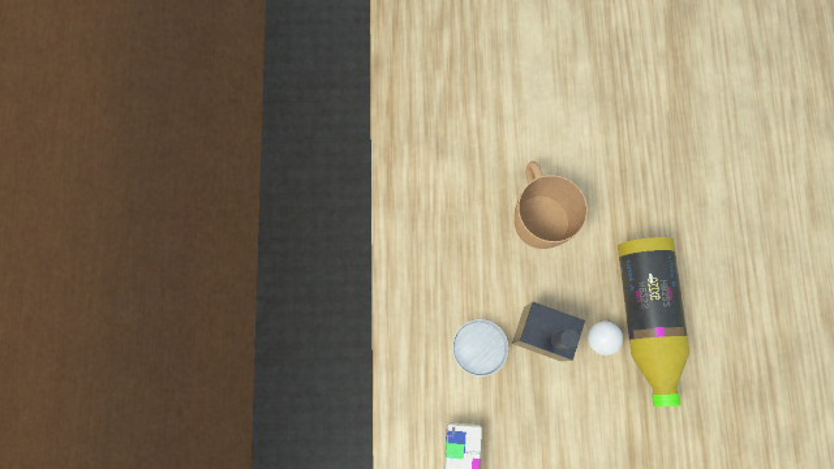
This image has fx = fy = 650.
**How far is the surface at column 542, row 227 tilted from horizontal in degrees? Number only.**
0

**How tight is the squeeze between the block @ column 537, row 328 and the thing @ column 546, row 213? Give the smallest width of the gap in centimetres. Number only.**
6.9

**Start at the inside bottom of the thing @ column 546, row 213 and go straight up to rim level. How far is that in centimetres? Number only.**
6.7

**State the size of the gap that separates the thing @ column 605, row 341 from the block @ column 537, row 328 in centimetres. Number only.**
1.7

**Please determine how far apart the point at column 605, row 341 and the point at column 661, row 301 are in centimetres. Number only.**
7.7

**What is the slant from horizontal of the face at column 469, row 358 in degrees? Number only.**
0

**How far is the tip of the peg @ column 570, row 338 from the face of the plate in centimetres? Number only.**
4.9

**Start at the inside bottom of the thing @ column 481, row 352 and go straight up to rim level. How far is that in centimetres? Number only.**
1.3

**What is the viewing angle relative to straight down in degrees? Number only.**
12

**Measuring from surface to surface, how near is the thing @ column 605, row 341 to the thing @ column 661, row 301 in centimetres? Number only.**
0.7

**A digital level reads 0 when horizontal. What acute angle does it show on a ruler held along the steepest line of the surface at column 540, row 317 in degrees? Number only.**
0

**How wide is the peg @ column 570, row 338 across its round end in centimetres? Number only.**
1.9

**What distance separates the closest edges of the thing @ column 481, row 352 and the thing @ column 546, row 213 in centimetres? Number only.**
10.5

